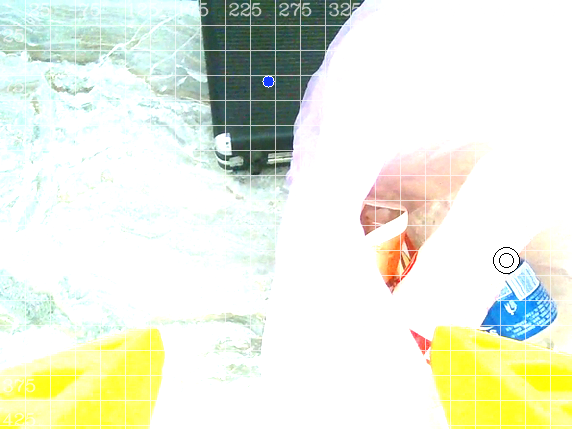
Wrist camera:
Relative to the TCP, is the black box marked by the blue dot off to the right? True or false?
false

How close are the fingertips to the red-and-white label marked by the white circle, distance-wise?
Approximately 18.2 centimetres.

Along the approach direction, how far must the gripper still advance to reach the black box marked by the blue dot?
29.8 centimetres along the approach axis.

